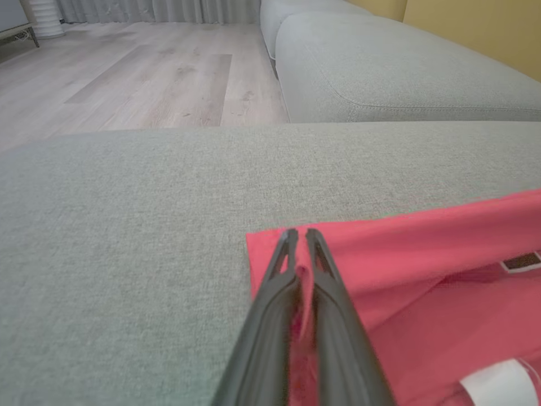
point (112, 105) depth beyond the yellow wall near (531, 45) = 26in
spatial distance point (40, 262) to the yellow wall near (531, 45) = 41in
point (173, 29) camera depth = 108in
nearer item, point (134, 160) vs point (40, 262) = Point (40, 262)
